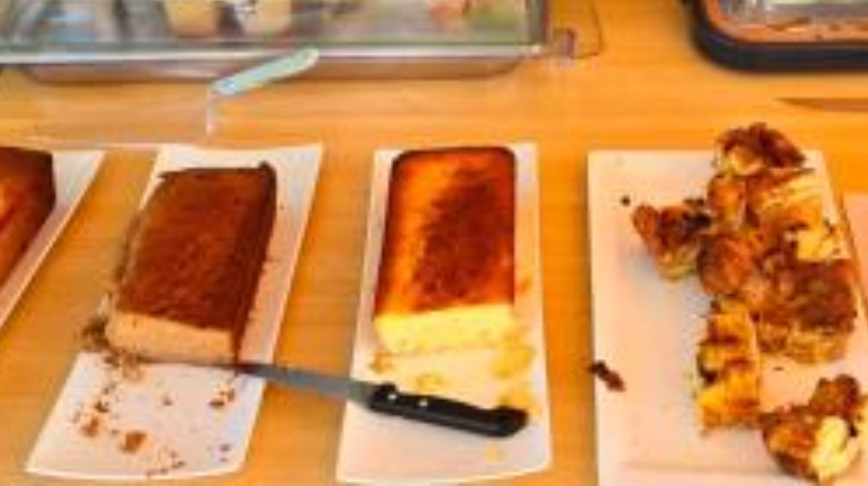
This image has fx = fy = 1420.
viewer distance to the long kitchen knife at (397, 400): 1000 millimeters
